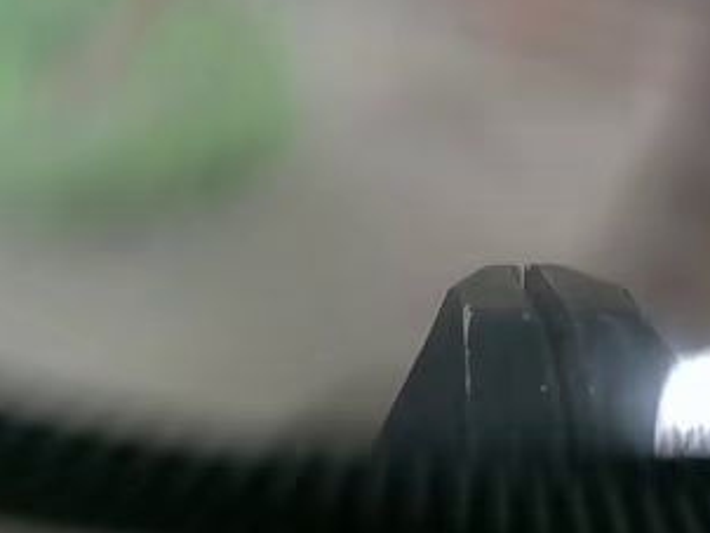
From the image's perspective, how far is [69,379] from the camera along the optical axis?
0.134 metres

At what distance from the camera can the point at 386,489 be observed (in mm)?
78

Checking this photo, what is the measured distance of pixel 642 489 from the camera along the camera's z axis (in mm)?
78

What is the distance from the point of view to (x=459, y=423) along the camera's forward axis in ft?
0.268

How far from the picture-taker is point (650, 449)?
3.27 inches

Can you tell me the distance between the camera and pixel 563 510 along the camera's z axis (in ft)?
0.241

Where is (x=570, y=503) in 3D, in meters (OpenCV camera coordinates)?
(0.017, 0.019, 0.074)

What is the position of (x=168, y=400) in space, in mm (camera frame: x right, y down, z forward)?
(-25, 18, 131)

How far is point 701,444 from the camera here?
0.087 m

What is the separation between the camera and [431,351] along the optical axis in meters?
0.093

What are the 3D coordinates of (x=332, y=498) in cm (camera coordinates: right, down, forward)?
(-0.2, 2.5, 10.1)

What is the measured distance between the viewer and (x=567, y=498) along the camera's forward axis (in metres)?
0.075
